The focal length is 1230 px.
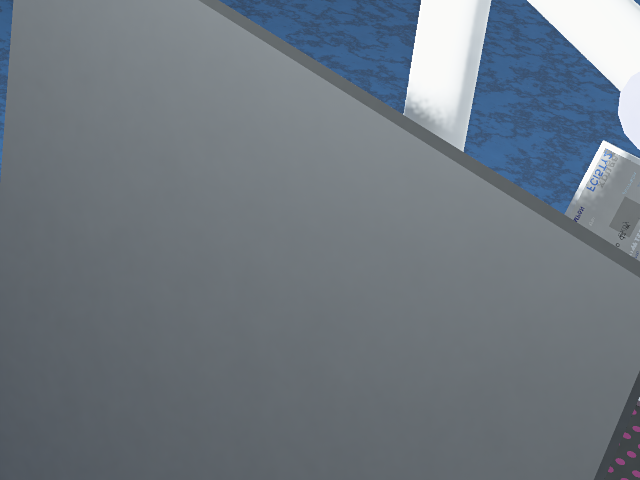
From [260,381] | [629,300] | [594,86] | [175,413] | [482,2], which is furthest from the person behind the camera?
[594,86]

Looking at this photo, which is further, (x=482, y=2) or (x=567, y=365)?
(x=482, y=2)

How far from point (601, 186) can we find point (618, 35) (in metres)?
0.591

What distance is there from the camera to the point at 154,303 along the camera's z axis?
1322 mm

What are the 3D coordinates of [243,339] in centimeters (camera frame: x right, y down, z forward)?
(-7.6, 9.9, 122.2)

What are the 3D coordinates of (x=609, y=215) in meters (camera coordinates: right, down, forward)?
(0.455, -0.038, 1.929)

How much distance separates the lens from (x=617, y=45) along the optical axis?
1378 mm

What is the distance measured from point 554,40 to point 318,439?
13.432ft

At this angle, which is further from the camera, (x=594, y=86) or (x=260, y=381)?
(x=594, y=86)

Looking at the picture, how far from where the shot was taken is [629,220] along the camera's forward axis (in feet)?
6.271

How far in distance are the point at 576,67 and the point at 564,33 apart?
3.505 metres

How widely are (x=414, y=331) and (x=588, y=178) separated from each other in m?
0.986

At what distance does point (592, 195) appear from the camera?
1.945 metres

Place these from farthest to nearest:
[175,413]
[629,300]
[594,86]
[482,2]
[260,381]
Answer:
[594,86]
[482,2]
[175,413]
[260,381]
[629,300]

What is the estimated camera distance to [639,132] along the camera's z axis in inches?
54.97

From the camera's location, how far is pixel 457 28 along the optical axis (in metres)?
1.448

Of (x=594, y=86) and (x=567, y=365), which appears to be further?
(x=594, y=86)

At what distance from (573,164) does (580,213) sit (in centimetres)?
214.7

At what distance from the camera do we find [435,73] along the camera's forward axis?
147.7 centimetres

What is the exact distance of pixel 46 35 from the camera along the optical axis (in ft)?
4.430

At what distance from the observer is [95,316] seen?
1.417 meters

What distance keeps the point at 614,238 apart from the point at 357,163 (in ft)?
3.211

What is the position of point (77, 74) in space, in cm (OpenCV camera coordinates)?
(-26.2, -17.9, 132.4)
